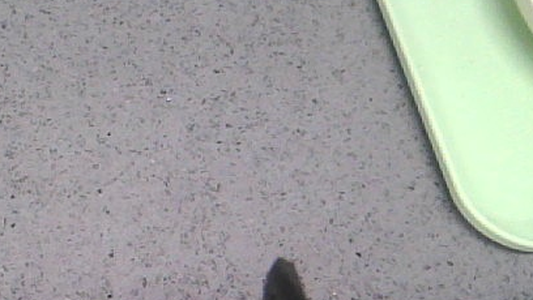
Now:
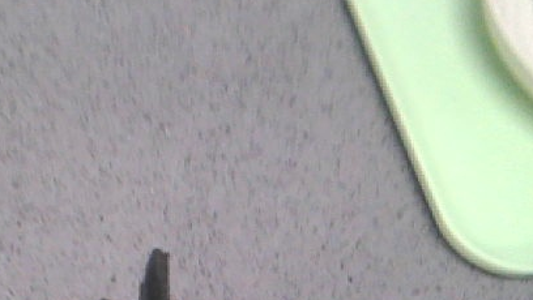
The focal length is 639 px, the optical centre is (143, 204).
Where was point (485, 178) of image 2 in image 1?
[502, 147]
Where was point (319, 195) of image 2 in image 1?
[328, 165]
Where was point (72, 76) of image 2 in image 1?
[68, 38]
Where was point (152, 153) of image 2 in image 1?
[152, 121]
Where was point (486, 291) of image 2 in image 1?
[500, 266]
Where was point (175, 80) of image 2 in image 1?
[177, 42]
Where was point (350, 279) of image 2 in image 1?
[359, 255]
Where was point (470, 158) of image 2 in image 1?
[488, 126]
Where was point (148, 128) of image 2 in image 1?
[148, 94]
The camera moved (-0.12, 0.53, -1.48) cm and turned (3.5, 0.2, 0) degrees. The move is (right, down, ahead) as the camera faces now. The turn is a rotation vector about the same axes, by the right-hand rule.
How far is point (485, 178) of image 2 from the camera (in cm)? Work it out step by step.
Match in image 1: (502, 147)
Lens distortion: small
Without the rotation = (502, 147) rotated by (-3.5, -0.2, 0) degrees = (498, 186)
Shift in x = 498 - 485 = 13 px
Pixels from centre = 498 - 143 = 355 px
Depth = (focal length · move right - pixels from centre · move ahead) / shift = (639 · (-0.12) - 355 · (-1.48)) / 13 = (-76.68 - (-525.4)) / 13 = 448.72 / 13 = 34.5 cm
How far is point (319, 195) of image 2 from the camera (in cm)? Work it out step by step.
Match in image 1: (328, 165)
Lens distortion: small
Without the rotation = (328, 165) rotated by (-3.5, -0.2, 0) degrees = (325, 204)
Shift in y = 204 - 195 = 9 px, too small to triangulate
Depth ≈ 33.3 cm
